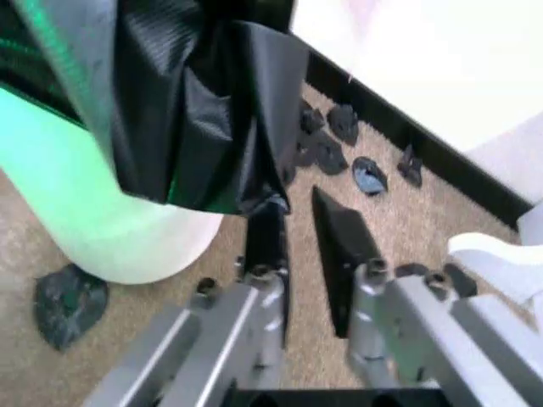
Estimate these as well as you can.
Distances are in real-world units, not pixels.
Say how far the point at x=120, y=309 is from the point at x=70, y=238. 8.5 centimetres
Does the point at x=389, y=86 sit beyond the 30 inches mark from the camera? No
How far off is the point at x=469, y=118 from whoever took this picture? 46.9 centimetres
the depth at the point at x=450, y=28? 41.1 centimetres
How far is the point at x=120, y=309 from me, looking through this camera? 28.5 centimetres
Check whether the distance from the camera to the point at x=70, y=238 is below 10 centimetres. No
